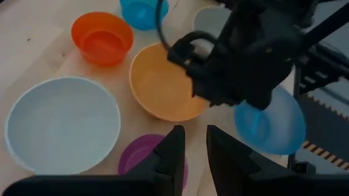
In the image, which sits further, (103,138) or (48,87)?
(103,138)

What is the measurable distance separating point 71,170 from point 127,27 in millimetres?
304

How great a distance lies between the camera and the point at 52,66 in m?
0.394

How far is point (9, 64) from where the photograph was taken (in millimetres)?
371

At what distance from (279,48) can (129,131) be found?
11.73 inches

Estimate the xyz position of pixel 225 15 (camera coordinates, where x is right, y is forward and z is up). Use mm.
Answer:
(147, 562, 235)

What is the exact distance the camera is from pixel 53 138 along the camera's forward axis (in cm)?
33.0

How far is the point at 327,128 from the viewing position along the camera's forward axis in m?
1.597

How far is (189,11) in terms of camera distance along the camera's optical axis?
58.2 centimetres

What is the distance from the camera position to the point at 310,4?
0.724 feet

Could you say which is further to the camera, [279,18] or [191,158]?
[191,158]

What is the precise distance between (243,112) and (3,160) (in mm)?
465

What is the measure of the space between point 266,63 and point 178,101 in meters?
0.252

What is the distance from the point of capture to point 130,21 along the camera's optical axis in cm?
49.3

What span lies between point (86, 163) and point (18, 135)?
0.327 ft

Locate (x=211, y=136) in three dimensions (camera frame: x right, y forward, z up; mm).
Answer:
(17, 94, -18)

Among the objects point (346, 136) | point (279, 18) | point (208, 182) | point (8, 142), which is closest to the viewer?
point (279, 18)

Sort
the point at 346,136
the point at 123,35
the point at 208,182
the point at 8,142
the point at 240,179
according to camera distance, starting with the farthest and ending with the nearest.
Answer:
1. the point at 346,136
2. the point at 123,35
3. the point at 208,182
4. the point at 8,142
5. the point at 240,179

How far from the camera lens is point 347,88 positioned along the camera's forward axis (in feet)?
6.565

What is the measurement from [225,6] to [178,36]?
235mm

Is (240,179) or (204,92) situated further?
(204,92)

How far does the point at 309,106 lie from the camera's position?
1.643 metres

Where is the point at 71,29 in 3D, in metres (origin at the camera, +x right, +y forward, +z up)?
(-0.203, 0.398, 0.136)
